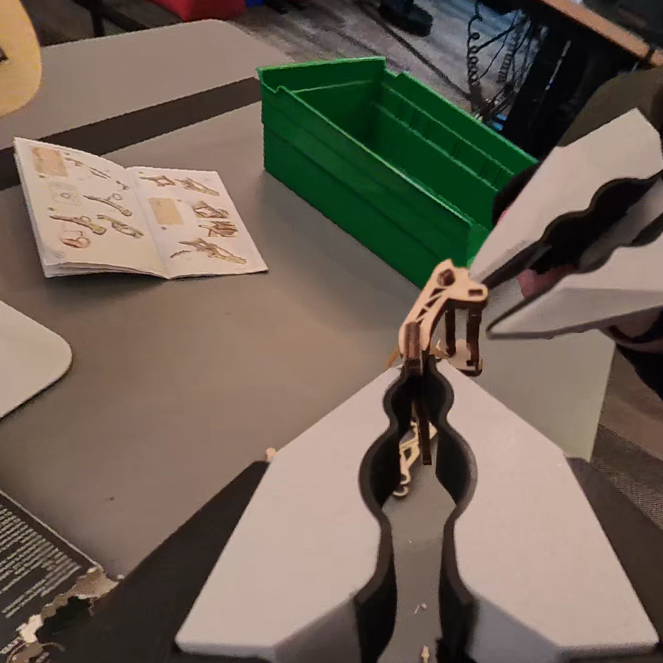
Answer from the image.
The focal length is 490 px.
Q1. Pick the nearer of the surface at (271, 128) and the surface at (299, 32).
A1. the surface at (271, 128)

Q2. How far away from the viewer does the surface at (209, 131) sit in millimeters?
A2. 668 millimetres

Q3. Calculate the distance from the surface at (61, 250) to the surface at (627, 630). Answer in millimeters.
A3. 462 millimetres

